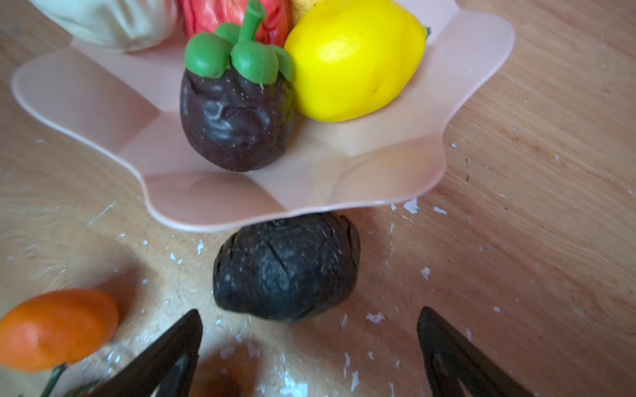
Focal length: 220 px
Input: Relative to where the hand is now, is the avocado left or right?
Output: Left
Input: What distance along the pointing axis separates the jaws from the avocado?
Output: Approx. 1 cm
